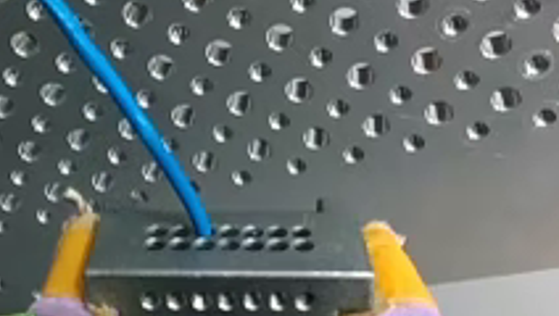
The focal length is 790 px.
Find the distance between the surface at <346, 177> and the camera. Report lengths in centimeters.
27.6 cm

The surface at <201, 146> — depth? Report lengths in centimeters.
27.1 cm

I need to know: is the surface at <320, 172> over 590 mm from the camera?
no

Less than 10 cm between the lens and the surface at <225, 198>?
no

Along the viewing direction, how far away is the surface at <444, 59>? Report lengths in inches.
9.6 in

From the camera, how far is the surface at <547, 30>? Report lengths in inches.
9.3 in

